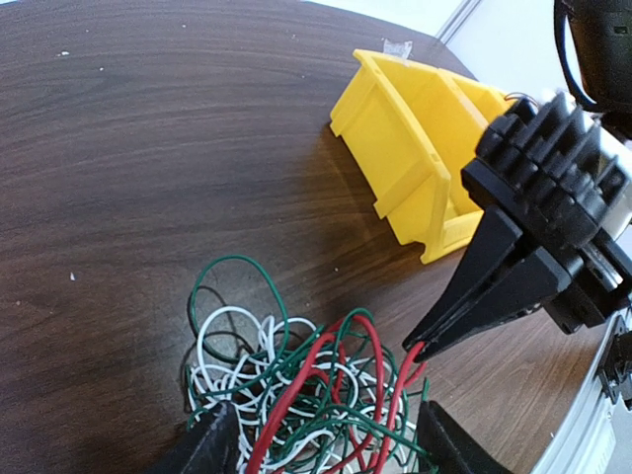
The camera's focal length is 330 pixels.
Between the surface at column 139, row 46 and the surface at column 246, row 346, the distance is 11.9 inches.
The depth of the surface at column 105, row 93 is 8.6 inches.
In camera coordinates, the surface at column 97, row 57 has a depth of 9.1 inches.
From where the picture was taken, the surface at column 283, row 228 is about 9.1 inches away.
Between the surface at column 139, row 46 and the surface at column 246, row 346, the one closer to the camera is the surface at column 246, row 346.
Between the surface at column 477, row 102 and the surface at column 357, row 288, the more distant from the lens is the surface at column 477, row 102.
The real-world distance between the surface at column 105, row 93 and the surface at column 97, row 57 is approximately 2.4 inches.
